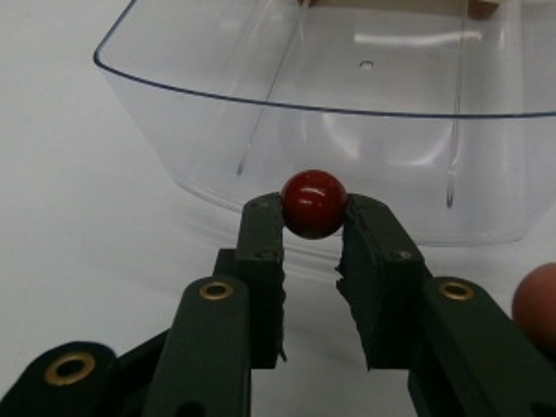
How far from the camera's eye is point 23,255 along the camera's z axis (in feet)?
0.55

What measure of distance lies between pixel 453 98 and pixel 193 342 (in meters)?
0.16

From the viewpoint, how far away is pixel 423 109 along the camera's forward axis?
0.18 m

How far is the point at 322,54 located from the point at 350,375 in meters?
0.15

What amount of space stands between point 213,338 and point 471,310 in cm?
4.1

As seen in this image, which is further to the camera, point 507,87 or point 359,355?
point 507,87

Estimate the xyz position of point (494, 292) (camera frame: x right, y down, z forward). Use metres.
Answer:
(0.070, 0.027, 0.129)

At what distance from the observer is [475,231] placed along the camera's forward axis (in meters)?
0.13

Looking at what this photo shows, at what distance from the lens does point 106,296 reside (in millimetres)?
150

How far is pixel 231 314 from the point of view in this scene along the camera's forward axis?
63 millimetres

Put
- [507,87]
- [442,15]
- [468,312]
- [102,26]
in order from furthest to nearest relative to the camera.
[102,26] → [442,15] → [507,87] → [468,312]

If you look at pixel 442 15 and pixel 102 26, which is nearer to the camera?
pixel 442 15

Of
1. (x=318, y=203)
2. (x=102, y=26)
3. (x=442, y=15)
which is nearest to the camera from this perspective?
(x=318, y=203)

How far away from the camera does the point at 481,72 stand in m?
0.18

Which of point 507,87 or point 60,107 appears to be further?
point 60,107

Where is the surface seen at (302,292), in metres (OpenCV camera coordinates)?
(0.008, 0.029, 0.140)

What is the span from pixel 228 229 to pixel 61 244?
0.232 ft

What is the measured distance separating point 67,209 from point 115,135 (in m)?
0.04

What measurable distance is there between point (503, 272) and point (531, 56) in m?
0.11

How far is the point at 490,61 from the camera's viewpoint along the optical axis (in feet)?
0.61

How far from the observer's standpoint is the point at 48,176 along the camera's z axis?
189 mm

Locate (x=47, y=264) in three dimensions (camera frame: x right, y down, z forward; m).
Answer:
(-0.093, 0.023, 0.162)

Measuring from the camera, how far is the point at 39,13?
0.912 feet
